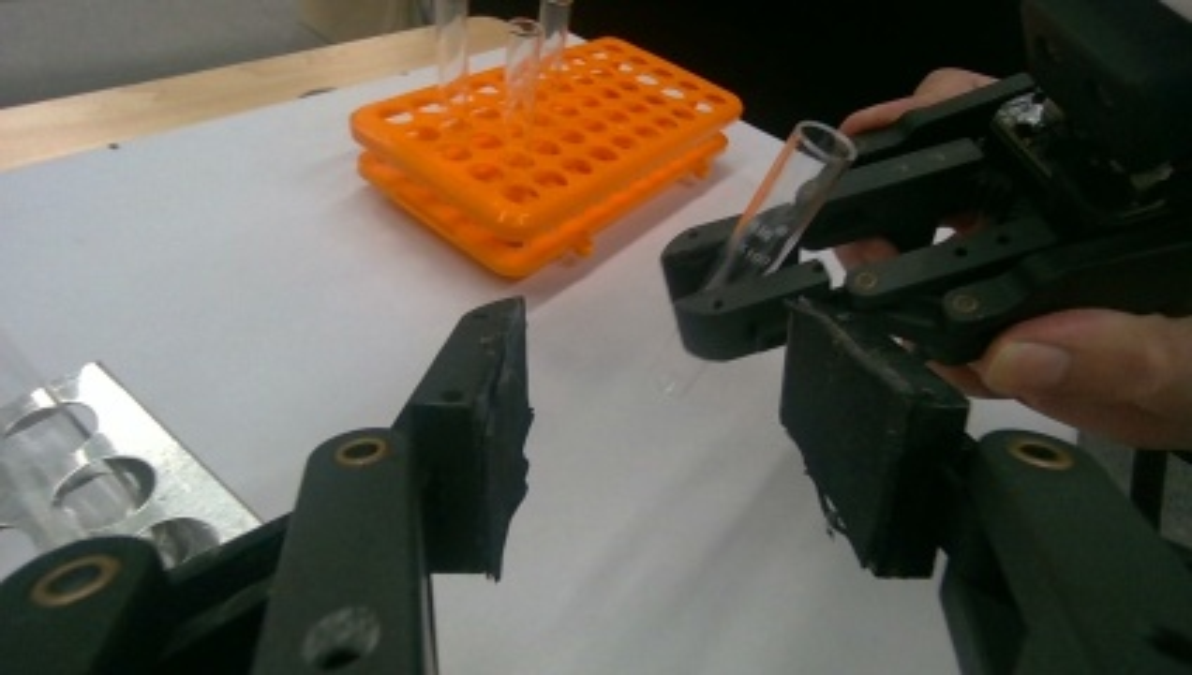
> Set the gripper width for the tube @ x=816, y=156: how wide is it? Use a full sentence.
The real-world width of the tube @ x=816, y=156 is close to 0.5 inches.
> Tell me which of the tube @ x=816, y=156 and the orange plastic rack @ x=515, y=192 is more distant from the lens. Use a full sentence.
Between the tube @ x=816, y=156 and the orange plastic rack @ x=515, y=192, the one lying at greater depth is the orange plastic rack.
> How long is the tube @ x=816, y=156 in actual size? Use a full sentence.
Taking its longest dimension, the tube @ x=816, y=156 measures about 1.7 inches.
